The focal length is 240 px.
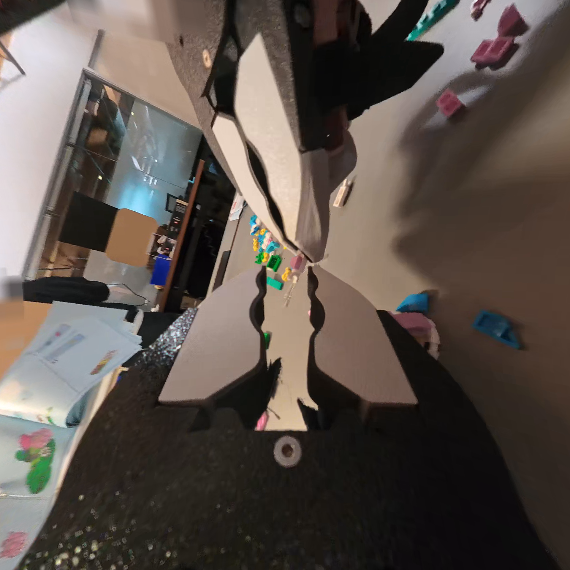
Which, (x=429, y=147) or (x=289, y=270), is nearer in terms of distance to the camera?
(x=429, y=147)

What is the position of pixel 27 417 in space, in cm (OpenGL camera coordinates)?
(-36.9, -19.0, -34.3)

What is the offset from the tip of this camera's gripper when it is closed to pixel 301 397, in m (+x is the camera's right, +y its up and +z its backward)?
(0.012, -0.094, -0.035)

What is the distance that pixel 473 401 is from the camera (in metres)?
0.088

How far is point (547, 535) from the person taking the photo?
0.066 meters

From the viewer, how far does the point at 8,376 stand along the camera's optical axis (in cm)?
36.1

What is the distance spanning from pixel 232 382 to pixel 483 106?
0.533 feet

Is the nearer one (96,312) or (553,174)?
(553,174)

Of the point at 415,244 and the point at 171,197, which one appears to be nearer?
the point at 415,244

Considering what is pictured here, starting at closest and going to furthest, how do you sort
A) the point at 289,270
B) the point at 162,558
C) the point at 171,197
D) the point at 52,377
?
the point at 162,558, the point at 289,270, the point at 52,377, the point at 171,197

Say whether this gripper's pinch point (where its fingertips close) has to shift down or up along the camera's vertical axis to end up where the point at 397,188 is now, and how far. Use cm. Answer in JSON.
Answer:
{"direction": "up", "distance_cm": 5.0}

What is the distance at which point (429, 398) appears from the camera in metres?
0.064

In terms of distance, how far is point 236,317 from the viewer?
0.294ft

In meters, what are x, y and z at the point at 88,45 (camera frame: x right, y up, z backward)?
(-2.496, 3.047, -3.039)

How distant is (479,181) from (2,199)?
175.93 inches

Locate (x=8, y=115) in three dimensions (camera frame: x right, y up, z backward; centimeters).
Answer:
(-321.7, 196.5, -277.9)

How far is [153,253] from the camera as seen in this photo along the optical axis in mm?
1668

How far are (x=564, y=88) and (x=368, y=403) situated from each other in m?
0.133

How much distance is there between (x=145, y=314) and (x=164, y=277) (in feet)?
1.078

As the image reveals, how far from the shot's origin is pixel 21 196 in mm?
2893

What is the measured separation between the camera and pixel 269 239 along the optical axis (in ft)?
1.068

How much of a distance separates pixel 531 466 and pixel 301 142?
0.129 m

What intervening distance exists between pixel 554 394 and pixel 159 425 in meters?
0.111

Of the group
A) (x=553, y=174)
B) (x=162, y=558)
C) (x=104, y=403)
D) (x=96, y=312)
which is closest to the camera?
(x=162, y=558)

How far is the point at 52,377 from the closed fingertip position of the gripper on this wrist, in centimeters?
43.7

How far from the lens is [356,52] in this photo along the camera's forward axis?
0.319ft

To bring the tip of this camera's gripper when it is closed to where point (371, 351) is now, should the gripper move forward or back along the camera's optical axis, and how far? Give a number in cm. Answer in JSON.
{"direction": "back", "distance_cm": 6.7}
